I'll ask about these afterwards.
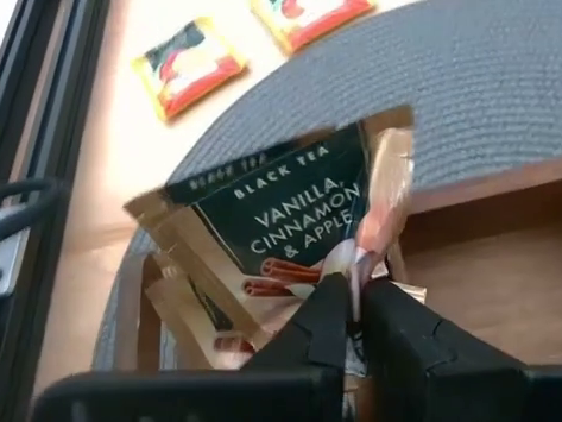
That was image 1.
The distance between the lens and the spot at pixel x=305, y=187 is 10.6 cm.
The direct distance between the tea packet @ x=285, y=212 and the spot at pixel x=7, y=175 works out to 24.7 cm.
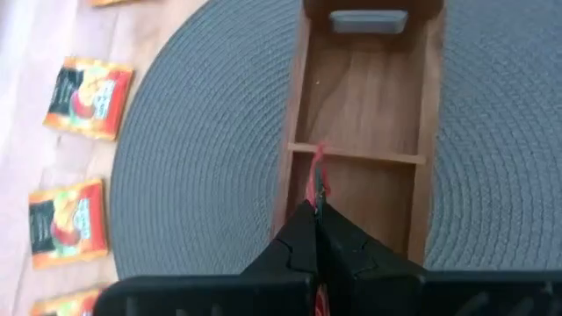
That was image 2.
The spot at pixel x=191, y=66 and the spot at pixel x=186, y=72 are 0.6 cm apart.
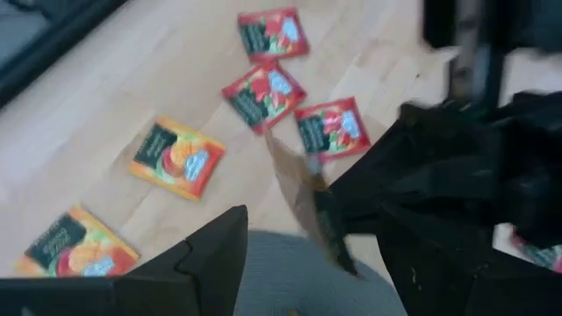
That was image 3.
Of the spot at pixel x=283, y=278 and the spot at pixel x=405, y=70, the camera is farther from the spot at pixel x=405, y=70.
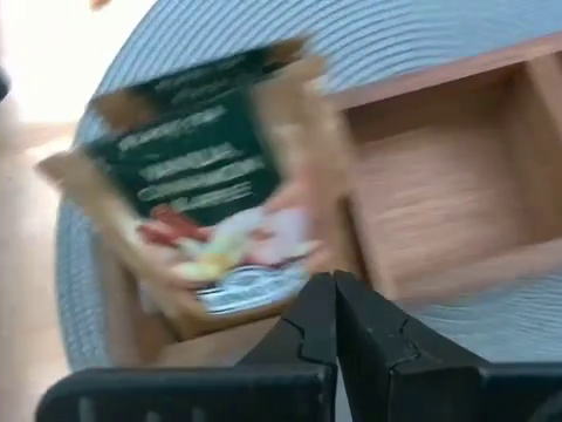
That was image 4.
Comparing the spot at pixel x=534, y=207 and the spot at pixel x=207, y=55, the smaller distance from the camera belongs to the spot at pixel x=534, y=207.
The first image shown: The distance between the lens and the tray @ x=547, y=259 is 13.6 cm.
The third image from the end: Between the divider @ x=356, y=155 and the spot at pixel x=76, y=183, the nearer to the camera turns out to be the divider @ x=356, y=155.
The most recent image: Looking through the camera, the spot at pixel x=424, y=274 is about 16.6 cm away.
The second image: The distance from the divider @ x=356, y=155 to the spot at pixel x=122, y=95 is 20.2 cm.
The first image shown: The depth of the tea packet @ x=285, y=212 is 10.9 cm.
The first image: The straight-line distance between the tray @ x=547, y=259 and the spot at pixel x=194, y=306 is 13.0 cm.
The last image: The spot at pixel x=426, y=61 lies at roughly 19.0 cm from the camera.
